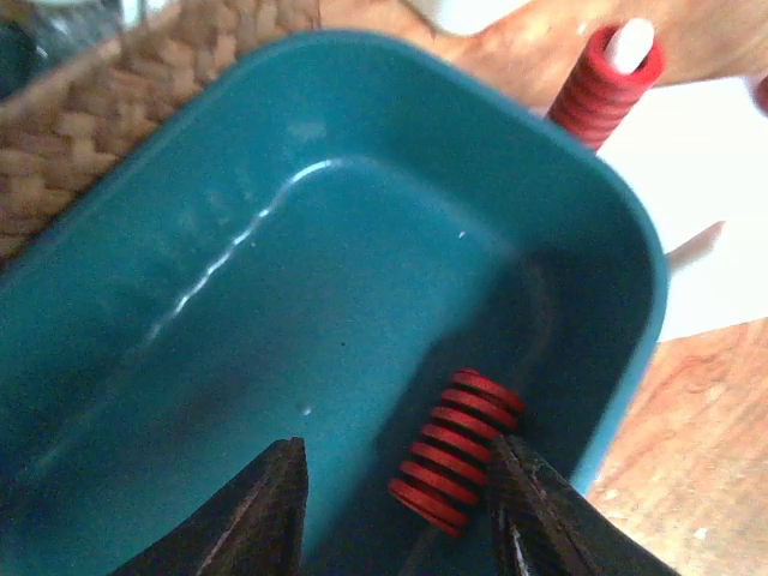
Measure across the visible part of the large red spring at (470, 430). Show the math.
Real span ~ 5.3 cm
Endpoints: (420, 515), (499, 383)
Span in pixels = sqrt((499 - 420)**2 + (515 - 383)**2) = 154 px
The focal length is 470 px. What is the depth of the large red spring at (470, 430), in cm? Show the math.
Depth = focal length * real span / span in pixels = 470 * 5.3 / 154 = 16.2 cm
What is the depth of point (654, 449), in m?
0.19
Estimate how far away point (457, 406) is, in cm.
17.2
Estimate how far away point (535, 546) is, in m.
0.06
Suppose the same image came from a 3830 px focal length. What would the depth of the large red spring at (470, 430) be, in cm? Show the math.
Depth = focal length * real span / span in pixels = 3830 * 5.3 / 154 = 131.8 cm
